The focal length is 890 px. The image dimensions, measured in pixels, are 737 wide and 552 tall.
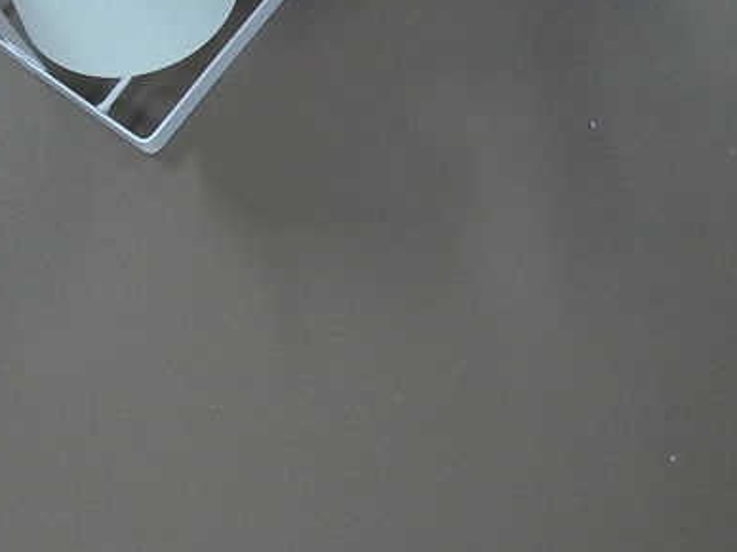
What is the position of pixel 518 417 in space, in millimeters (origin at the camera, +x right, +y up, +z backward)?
(60, -57, -359)

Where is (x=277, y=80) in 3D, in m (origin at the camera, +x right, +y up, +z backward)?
(-0.040, 0.086, -0.386)

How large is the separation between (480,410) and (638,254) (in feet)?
0.308

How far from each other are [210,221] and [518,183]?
132mm

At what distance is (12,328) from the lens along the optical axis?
36.2cm

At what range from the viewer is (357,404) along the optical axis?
0.359 metres

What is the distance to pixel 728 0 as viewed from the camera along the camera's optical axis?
1.307 feet

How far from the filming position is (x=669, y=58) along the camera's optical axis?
0.392 metres

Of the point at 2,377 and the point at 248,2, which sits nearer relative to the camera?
the point at 2,377

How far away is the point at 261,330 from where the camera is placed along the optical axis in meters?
0.364

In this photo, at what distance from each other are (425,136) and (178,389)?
5.88 inches

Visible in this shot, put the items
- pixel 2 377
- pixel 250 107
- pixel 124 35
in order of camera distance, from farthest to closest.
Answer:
1. pixel 250 107
2. pixel 2 377
3. pixel 124 35

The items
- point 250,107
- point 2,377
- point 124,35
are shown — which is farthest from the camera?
point 250,107

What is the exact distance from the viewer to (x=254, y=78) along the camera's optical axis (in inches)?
15.21

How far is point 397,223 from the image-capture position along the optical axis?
0.374 meters

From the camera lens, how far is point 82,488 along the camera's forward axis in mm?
350

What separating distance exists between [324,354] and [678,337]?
0.145m

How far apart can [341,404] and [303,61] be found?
151mm

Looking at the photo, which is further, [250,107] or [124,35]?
[250,107]

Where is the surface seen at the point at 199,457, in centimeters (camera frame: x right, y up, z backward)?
(-6.7, -7.2, -35.3)

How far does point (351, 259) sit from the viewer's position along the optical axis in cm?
37.1

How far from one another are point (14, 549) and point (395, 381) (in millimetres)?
162

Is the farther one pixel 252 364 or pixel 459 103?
pixel 459 103
